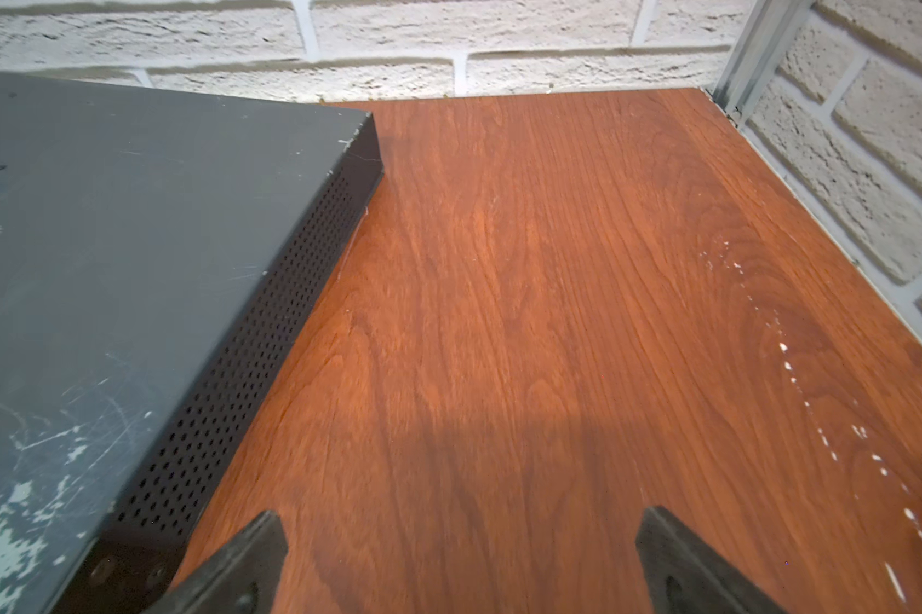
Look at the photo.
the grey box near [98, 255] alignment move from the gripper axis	Left by 17.4 centimeters / up by 3.8 centimeters
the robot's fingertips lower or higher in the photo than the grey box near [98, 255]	Lower
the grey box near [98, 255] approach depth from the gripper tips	10.3 centimeters
